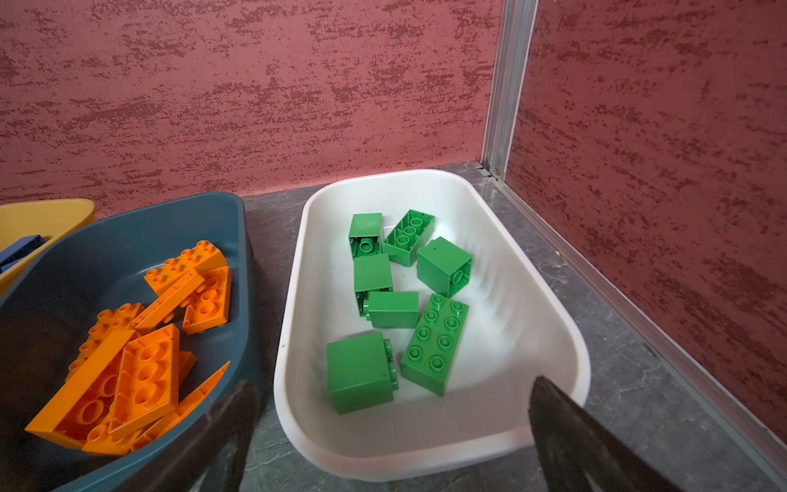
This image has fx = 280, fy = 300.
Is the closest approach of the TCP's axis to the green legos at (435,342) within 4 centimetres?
Nope
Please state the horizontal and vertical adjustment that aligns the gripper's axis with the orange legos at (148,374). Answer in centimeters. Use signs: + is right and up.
[-16.5, -7.8]
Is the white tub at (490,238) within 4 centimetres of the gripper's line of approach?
Nope
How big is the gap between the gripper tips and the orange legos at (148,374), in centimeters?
19.6
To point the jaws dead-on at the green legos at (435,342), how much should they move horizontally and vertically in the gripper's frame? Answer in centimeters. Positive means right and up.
[3.5, -6.4]
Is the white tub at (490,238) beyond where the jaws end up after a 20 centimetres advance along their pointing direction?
Nope
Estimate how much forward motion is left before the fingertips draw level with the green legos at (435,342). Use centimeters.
8.4
